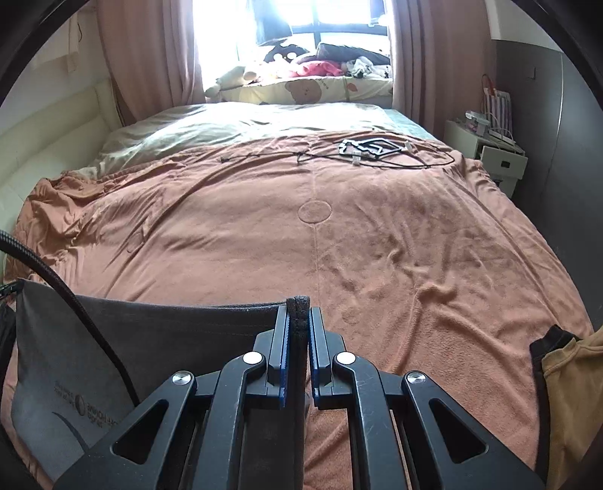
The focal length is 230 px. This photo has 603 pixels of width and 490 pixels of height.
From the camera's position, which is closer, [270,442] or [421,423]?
[421,423]

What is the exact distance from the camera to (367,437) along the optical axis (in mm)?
46

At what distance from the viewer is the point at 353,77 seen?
3.530ft

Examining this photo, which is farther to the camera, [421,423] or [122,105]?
[122,105]

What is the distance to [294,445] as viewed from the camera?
0.106 metres

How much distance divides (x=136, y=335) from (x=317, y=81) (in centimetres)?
141.1

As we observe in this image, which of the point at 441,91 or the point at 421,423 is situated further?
the point at 441,91

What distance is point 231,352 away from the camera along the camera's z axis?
0.132m

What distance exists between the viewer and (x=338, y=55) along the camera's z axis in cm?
109.0

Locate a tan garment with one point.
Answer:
(565, 384)

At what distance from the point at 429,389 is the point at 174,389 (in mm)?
82

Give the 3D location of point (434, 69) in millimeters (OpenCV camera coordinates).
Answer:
(708, -984, 833)

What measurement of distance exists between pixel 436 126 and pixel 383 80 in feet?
1.313

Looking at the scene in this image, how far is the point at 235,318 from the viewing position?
0.131m

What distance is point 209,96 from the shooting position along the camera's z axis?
108.9 centimetres

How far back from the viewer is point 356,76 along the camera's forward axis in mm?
1043

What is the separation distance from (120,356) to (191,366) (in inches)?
3.06

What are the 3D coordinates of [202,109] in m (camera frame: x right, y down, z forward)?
(-0.525, -0.771, 1.035)
